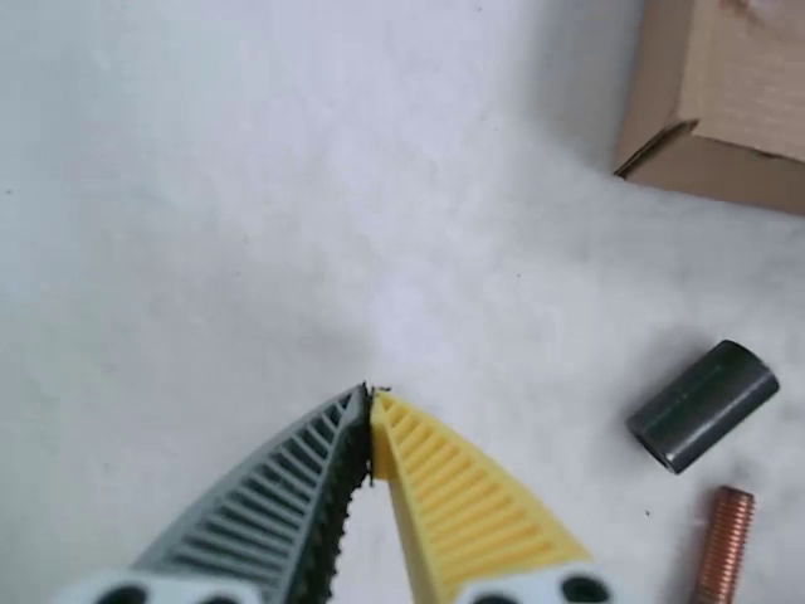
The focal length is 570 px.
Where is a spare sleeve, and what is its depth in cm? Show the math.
Location: (702, 405)
Edges: (648, 450), (758, 357)
Size in pixels = √((758 − 648)² + (450 − 357)²) = 144 px
True size ≈ 3.5 cm
Distance = focal length × true size / size in pixels = 570 × 3.5 / 144 = 13.9 cm
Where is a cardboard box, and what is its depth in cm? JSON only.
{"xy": [705, 139], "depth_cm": 11.7}
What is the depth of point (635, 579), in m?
0.153
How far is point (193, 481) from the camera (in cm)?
16.1
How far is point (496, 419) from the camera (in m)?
0.158
